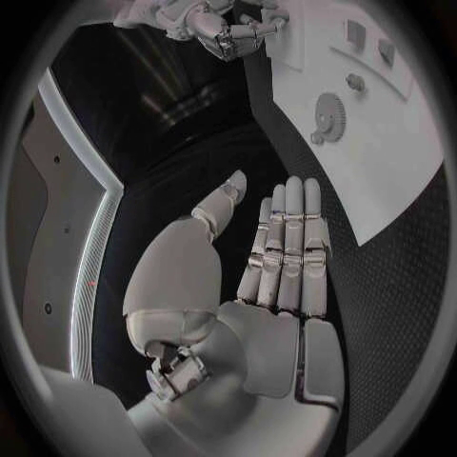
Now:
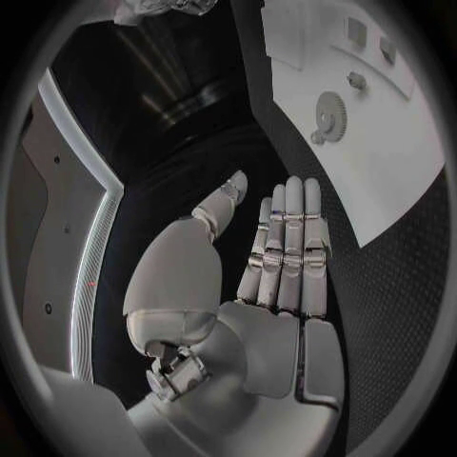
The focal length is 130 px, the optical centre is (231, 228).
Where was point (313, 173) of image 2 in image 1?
[313, 173]
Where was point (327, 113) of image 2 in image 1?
[327, 114]
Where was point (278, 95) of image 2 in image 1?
[278, 96]
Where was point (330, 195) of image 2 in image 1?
[330, 195]
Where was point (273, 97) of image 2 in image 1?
[273, 98]
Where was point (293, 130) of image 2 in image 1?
[293, 131]
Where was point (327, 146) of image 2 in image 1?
[326, 146]
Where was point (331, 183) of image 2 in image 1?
[331, 183]
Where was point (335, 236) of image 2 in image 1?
[335, 235]
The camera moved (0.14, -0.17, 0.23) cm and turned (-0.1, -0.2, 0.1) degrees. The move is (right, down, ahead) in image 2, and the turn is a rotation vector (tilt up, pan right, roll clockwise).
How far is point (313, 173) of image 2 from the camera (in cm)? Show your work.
In image 1: (313, 173)
Lens distortion: too large to triangulate
Depth ~ 23.4 cm
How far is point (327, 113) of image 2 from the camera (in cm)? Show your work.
In image 1: (327, 114)
Lens distortion: too large to triangulate
Depth ~ 12.0 cm
